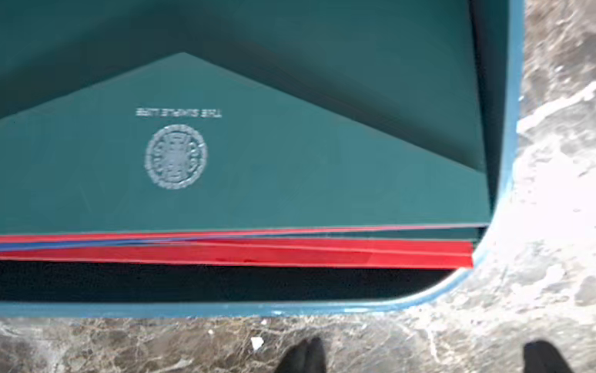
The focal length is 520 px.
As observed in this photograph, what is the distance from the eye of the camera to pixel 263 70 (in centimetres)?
19.8

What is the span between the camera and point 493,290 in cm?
27.8

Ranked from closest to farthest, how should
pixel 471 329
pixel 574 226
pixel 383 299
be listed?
pixel 383 299, pixel 574 226, pixel 471 329

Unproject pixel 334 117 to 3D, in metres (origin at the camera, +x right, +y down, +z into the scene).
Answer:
(0.013, -0.024, 0.187)

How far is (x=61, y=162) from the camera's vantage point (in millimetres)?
199

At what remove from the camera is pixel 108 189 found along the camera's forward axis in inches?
7.78

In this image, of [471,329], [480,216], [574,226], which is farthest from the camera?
[471,329]

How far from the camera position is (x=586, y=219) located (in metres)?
0.257

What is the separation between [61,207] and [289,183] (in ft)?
0.247

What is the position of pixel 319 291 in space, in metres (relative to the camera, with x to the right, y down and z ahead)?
(0.010, 0.036, 0.217)

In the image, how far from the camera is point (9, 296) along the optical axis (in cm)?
23.2

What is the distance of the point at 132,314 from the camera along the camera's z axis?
22.6 cm

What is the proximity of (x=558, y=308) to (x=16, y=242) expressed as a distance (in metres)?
0.247

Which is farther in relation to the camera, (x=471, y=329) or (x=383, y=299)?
(x=471, y=329)

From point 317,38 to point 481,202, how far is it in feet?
0.281

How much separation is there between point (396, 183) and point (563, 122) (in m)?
0.115

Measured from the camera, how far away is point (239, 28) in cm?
20.4

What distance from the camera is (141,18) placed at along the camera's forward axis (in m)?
0.210

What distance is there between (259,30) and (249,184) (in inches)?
2.22

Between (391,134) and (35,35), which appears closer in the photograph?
(391,134)

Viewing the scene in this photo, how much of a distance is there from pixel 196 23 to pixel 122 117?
0.042 m

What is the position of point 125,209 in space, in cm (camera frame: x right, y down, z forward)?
(-5.6, 0.5, 19.7)
